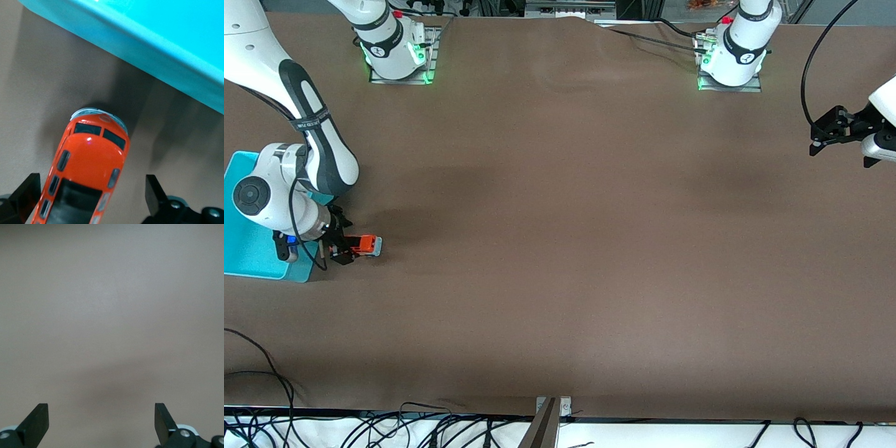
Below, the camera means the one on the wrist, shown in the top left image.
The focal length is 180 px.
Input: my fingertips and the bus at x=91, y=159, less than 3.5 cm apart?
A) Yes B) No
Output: B
